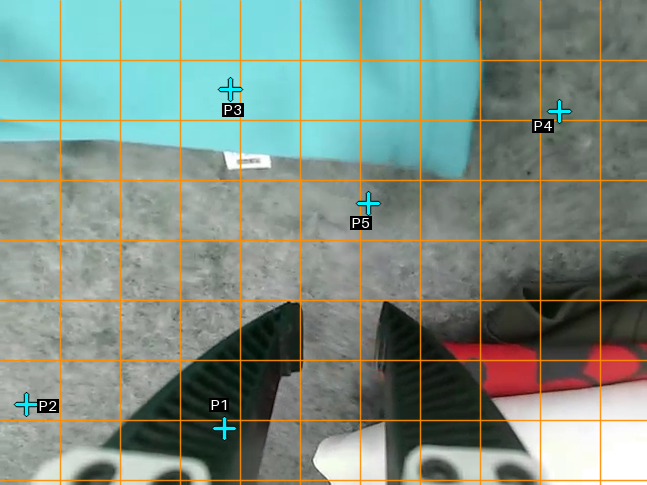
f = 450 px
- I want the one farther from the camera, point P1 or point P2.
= point P2
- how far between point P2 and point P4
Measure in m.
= 0.242
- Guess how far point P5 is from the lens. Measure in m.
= 0.154
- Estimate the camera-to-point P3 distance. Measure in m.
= 0.111
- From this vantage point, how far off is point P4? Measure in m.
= 0.139
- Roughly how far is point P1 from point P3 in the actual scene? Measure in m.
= 0.077
